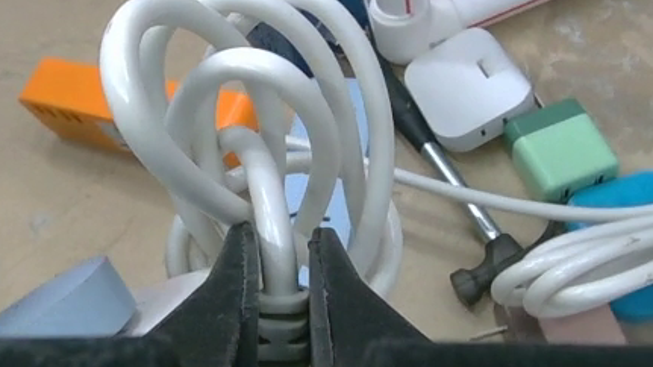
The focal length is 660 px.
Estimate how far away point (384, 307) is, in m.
0.09
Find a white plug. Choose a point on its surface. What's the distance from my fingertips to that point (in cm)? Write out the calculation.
Where the fingertips would meet: pixel (287, 242), depth ≈ 14.8 cm
White plug: pixel (468, 85), depth ≈ 35.5 cm
Forward = object depth - fingertip depth = 35.5 - 14.8 = 20.7 cm
Right of the fingertips ≈ 9.5 cm
Down from the fingertips ≈ -4.8 cm
Distance = √(forward² + right² + down²) = √(20.7² + 9.5² + (-4.8)²) = 23.3 cm
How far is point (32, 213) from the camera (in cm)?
40.7
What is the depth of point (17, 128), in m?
0.45
